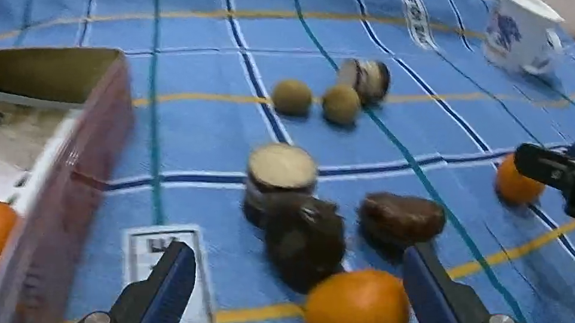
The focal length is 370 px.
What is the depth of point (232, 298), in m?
0.141
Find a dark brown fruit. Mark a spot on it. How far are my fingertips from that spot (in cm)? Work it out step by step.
Where the fingertips would meet: pixel (295, 248), depth ~ 13.1 cm
Dark brown fruit: pixel (304, 232), depth ~ 13.8 cm
Forward = object depth - fingertip depth = 13.8 - 13.1 = 0.7 cm
Right of the fingertips ~ 0.3 cm
Down from the fingertips ~ -0.4 cm
Straight-line distance = sqrt(forward**2 + right**2 + down**2) = sqrt(0.7**2 + 0.3**2 + (-0.4)**2) = 0.9 cm
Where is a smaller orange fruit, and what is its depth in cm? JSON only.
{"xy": [513, 187], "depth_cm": 20.5}
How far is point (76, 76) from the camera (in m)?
0.208
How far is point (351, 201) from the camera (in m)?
0.196
